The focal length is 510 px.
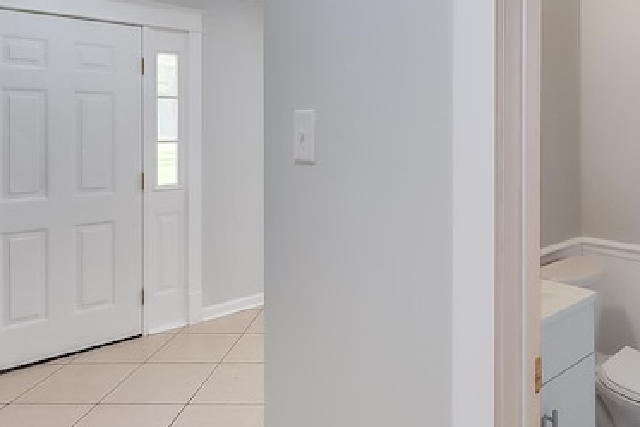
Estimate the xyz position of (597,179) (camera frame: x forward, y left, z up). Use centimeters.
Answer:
(224, -130, 16)

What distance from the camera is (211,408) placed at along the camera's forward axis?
8.97 feet

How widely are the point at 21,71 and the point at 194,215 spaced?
4.41 feet

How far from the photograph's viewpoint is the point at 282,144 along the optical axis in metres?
1.31

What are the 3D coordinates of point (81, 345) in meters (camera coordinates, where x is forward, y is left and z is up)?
(3.51, 1.43, -0.79)

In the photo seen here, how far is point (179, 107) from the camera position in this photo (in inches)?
144

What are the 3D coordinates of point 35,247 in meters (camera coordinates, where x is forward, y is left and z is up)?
(3.27, 1.62, -0.17)

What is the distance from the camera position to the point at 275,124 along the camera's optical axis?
1332mm

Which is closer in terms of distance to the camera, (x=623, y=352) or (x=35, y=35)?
(x=623, y=352)

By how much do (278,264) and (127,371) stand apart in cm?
221

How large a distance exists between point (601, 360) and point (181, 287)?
2761 mm

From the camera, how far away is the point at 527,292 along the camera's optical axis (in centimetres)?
82

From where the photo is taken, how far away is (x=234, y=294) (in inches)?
162

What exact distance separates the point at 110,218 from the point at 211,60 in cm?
126

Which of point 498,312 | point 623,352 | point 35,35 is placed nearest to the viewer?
point 498,312

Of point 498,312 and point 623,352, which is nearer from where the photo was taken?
point 498,312

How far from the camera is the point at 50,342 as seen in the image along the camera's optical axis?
339 centimetres

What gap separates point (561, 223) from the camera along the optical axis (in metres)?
2.20

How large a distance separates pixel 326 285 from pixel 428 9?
2.11 ft

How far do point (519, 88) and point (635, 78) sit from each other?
67.6 inches

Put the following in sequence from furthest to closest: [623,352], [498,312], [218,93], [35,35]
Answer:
[218,93], [35,35], [623,352], [498,312]

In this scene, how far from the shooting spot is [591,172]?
7.40ft
